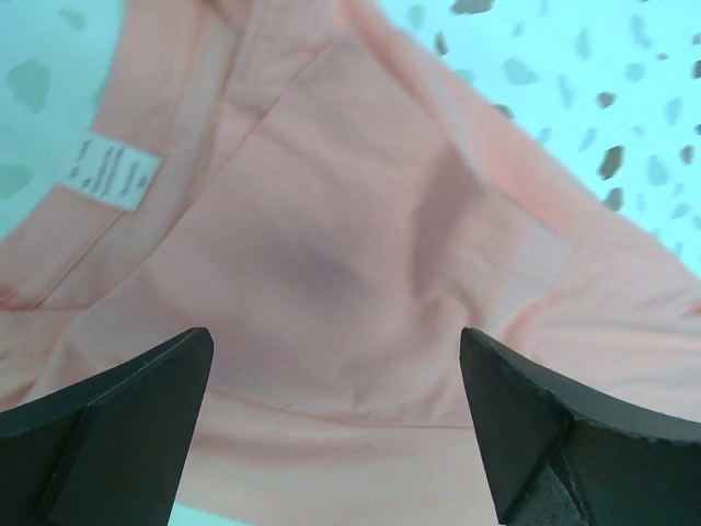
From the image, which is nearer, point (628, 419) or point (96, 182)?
point (628, 419)

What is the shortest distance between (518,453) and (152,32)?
198 millimetres

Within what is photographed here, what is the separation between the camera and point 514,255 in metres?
0.228

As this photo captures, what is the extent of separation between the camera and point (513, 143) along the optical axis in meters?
0.219

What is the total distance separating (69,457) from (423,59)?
200 mm

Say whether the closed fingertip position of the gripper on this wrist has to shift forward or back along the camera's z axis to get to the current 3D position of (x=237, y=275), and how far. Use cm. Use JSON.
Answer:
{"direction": "forward", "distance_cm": 4.6}

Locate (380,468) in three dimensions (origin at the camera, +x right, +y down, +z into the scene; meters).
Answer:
(0.012, 0.108, 0.227)

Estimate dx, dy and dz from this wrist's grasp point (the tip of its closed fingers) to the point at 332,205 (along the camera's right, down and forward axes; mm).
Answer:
(-4, -53, 52)

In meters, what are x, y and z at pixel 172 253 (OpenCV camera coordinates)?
(-0.081, -0.006, 0.186)

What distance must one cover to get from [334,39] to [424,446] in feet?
0.685

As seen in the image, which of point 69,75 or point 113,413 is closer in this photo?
point 113,413

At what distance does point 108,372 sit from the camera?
0.332 ft

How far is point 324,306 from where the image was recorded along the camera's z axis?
206mm

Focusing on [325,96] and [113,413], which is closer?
[113,413]

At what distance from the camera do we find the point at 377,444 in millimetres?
224

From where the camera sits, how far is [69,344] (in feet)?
0.594

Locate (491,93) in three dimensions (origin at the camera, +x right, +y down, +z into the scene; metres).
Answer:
(0.067, -0.086, 0.212)

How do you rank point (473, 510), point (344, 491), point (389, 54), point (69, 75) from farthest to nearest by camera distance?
point (473, 510)
point (344, 491)
point (389, 54)
point (69, 75)

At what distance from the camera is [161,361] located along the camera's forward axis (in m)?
0.110

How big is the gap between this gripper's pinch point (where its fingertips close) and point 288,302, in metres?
0.059

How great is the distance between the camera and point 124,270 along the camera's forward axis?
0.598ft

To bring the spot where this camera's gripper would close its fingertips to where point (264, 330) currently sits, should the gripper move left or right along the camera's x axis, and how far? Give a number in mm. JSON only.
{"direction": "left", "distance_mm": 36}

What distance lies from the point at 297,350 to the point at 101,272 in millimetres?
92

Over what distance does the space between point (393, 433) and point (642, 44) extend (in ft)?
0.818

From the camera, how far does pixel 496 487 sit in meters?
0.112

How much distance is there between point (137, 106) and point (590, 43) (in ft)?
0.737

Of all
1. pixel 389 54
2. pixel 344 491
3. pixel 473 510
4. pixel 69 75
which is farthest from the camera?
pixel 473 510
